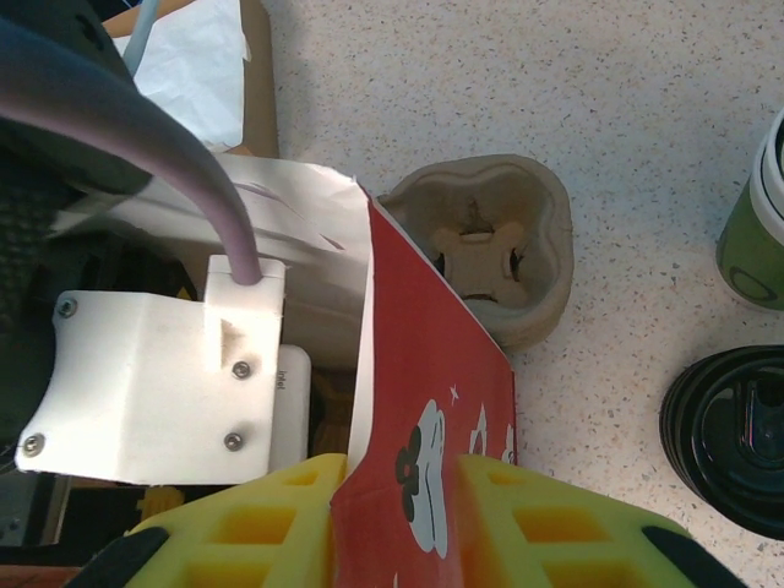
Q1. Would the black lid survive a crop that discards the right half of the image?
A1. no

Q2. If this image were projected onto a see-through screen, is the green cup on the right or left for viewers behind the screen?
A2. left

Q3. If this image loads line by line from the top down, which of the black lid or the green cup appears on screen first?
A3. the green cup

